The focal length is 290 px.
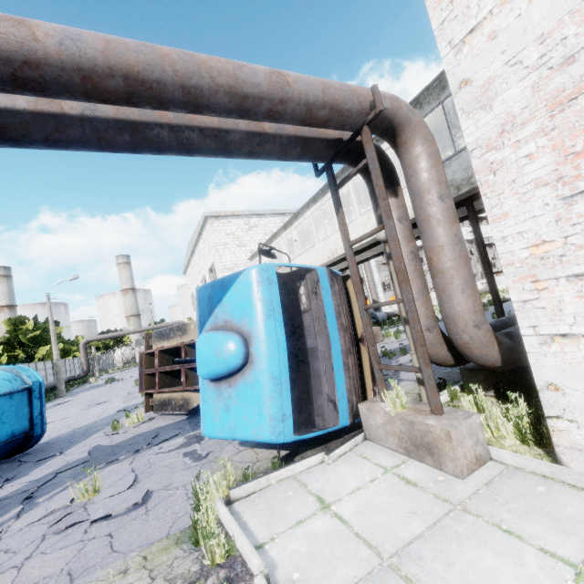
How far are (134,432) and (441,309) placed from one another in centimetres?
893

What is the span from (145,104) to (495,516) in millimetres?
5435

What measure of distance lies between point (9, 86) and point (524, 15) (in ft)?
16.0

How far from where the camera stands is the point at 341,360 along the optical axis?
17.2 feet

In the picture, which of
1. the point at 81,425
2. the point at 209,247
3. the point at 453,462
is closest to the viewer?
the point at 453,462

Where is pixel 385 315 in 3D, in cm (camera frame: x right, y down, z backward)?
(816, 203, -2548)

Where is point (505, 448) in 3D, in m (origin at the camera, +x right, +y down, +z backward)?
(2.81, 2.06, -3.85)

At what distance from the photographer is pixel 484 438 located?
367cm

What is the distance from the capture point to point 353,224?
11.6m

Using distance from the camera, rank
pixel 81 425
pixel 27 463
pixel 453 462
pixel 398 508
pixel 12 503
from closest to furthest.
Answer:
1. pixel 398 508
2. pixel 453 462
3. pixel 12 503
4. pixel 27 463
5. pixel 81 425

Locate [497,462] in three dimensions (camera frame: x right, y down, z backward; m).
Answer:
(2.54, 2.10, -3.61)

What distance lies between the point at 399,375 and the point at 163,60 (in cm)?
849

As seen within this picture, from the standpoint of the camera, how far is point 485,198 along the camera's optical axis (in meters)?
3.45

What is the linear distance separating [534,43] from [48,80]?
4.58m

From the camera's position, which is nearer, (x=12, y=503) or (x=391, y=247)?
(x=391, y=247)

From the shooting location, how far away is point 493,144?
3.30 metres

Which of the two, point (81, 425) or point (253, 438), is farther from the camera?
point (81, 425)

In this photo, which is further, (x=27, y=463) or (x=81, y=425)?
(x=81, y=425)

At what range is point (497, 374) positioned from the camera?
17.7 feet

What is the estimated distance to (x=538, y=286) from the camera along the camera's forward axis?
10.3 ft

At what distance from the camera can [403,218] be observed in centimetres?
520

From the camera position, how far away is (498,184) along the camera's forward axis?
10.9 ft

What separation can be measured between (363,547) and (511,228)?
3.64 metres
